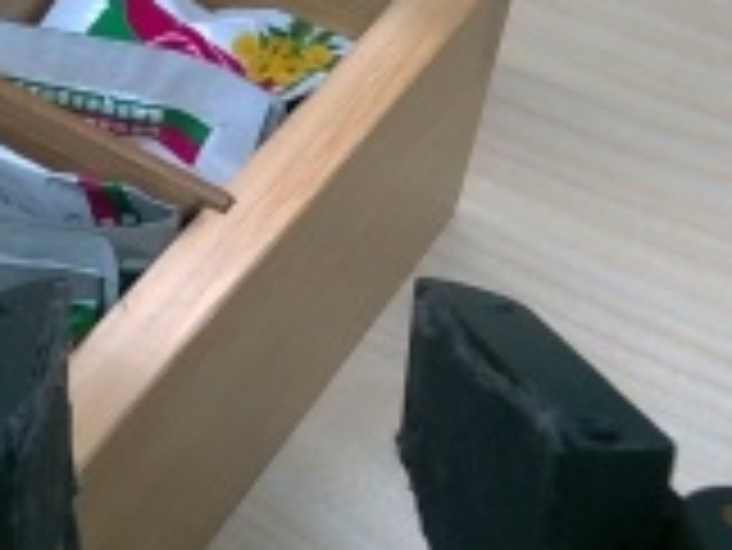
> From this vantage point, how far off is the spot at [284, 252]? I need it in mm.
149 mm
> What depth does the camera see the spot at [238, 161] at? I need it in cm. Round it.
16 cm
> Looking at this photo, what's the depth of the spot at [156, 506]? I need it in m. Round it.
0.15 m
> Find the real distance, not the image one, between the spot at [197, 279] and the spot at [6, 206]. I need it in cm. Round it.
4 cm
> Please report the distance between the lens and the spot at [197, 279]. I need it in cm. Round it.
14 cm
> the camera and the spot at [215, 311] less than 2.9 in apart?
no
